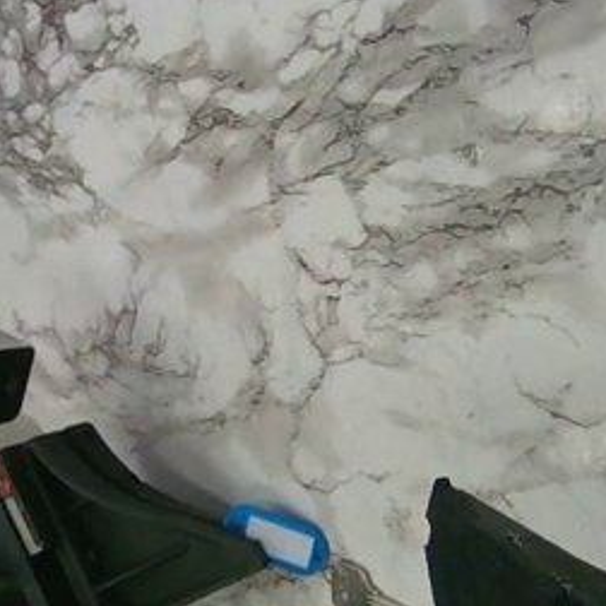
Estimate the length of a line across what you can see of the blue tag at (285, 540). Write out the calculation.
True span ≈ 4.9 cm
Endpoints: (228, 512), (327, 561)
Apparent span = √((327 - 228)² + (561 - 512)²) = 110 px
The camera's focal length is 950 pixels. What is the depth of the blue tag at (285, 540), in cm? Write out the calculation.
Depth = focal length · true span / apparent span = 950 · 4.9 / 110 = 42.3 cm
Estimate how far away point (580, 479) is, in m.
0.294
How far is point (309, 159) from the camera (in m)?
0.364
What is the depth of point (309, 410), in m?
0.394
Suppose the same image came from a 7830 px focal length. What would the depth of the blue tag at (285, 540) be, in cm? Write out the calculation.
Depth = focal length · true span / apparent span = 7830 · 4.9 / 110 = 348.8 cm
